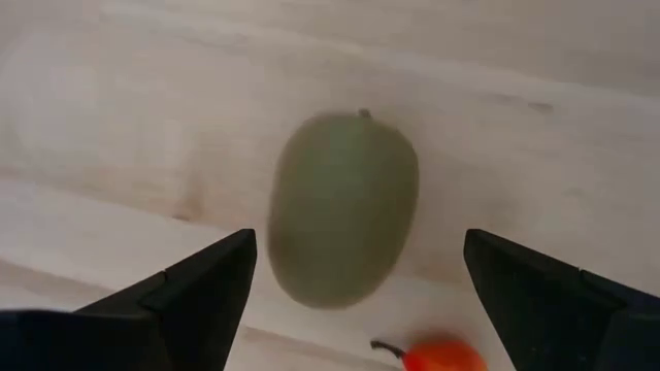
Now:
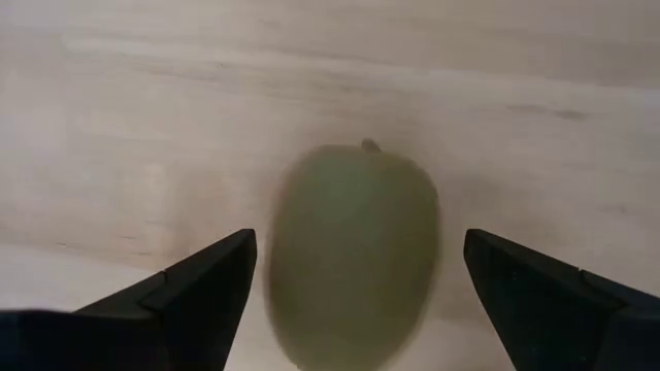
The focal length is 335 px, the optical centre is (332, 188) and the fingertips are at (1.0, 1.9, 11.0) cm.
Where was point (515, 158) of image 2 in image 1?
[491, 141]
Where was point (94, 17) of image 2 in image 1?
out of view
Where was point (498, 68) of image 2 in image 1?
[483, 61]
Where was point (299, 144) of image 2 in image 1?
[304, 113]
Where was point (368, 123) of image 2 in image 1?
[365, 96]
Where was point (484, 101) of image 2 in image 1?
[468, 89]
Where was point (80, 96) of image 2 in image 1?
[115, 57]
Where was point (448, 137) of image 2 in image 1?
[432, 116]
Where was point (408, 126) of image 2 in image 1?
[399, 102]
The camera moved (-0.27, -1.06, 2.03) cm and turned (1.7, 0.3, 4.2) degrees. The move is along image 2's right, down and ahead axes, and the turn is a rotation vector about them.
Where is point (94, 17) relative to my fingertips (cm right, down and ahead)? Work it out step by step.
In image 1: out of view, so can't triangulate
Estimated depth ≈ 13.1 cm
Right of the camera ≈ -9.5 cm
Down from the camera ≈ -6.8 cm
Offset = (right, down, depth) − fingertips = (-9.5, -6.8, 13.1) − (1.0, 1.9, 11.0) = (-10.5, -8.7, 2.1) cm
Between the fingers? no
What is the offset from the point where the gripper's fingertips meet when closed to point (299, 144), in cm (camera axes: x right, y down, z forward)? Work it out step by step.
In image 1: (304, 113)
Lens distortion: small
With the camera's turn undone = (304, 113) rotated by (-1.7, -0.3, -4.2) degrees = (297, 126)
Disparity in y = 126 − 144 = -18 px
Pixels from centre = 126 − 188 = -62 px
Depth = (focal length × move down − pixels from centre × move ahead) / disparity = (335 × (-1.06) − (-62) × 2.03) / (-18) = (-355.1 − (-125.86)) / (-18) = -229.24 / (-18) = 12.7 cm
Right of the camera = (x − centre x) × depth / focal length = (299 − 332) × 12.7 / 335 = -1.3 cm
Down from the camera = (y − centre y) × depth / focal length = (144 − 188) × 12.7 / 335 = -1.7 cm
Offset = (right, down, depth) − fingertips = (-1.3, -1.7, 12.7) − (1.0, 1.9, 11.0) = (-2.3, -3.6, 1.7) cm
Between the fingers? no
